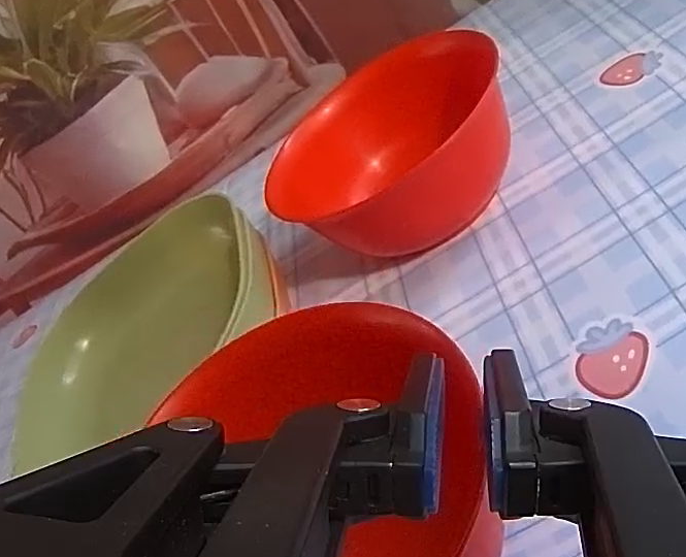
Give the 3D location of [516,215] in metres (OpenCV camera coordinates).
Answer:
(0.069, -0.025, 0.301)

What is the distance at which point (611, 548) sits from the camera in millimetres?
64

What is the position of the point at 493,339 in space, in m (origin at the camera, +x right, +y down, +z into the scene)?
(0.051, 0.022, 0.263)

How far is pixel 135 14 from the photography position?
1.976ft

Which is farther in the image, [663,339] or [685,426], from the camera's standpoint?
[663,339]

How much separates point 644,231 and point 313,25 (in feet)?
1.47

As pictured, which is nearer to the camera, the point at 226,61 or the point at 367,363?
the point at 367,363

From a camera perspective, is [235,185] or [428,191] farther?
[235,185]

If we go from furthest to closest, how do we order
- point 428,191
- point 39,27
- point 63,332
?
1. point 39,27
2. point 63,332
3. point 428,191

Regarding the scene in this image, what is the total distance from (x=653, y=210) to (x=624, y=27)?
0.14 metres

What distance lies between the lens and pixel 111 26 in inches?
23.82

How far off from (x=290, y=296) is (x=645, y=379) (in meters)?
0.19

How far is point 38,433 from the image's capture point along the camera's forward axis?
337 millimetres

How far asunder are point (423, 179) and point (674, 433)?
5.09 inches

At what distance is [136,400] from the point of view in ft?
1.17

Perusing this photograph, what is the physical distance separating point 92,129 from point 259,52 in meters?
0.17

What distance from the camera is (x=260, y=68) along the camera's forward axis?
64.7cm

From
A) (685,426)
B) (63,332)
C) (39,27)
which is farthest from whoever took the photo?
(39,27)

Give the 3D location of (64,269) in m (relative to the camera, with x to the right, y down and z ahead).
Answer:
(-0.281, -0.003, 0.744)

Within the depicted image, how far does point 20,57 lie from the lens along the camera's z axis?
2.000 ft

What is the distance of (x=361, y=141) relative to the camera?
0.36 meters

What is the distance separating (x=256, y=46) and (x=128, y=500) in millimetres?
602

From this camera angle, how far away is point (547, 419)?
10.2cm
